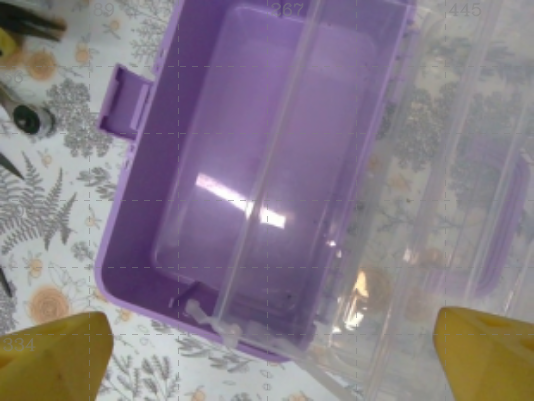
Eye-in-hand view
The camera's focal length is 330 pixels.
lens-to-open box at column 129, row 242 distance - 252mm
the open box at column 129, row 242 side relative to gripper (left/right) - left
